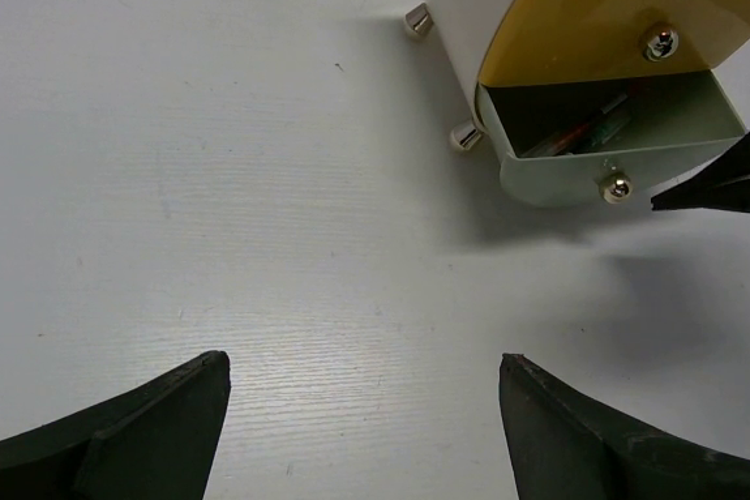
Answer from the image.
### how far sideways is the drawer knob at <660, 43> from the tool tip
Report lengths in millimeters.
right 182 mm

### Please report the distance between the lens and the drawer knob at <660, 43>. Report lengths in millimeters.
323 mm

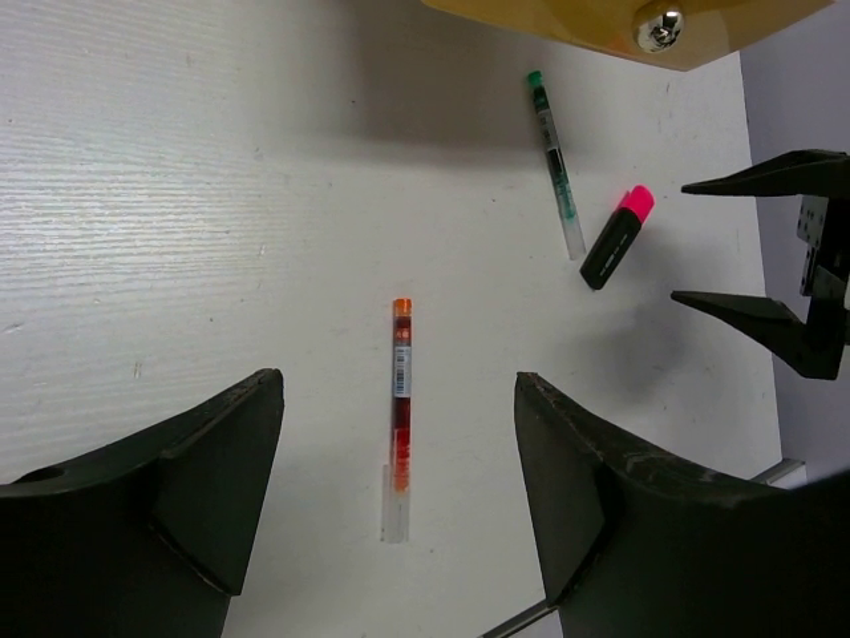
### how far sideways is the small knob at <659, 25> from the tool tip
Report lengths in millimeters.
right 115 mm

### Please report the distance between the lens and the small knob at <659, 25>. Report lengths in millimeters.
234 mm

